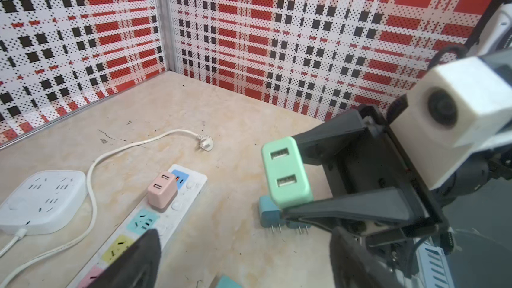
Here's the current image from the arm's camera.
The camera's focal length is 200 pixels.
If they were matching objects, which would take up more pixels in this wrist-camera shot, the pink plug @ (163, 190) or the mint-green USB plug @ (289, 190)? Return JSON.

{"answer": "the mint-green USB plug"}

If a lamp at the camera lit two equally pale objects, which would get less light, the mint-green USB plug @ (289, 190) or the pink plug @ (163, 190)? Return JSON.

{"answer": "the pink plug"}

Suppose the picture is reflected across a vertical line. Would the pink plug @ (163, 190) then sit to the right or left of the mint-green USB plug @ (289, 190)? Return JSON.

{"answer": "right"}

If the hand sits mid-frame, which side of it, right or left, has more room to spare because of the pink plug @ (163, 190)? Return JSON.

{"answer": "right"}

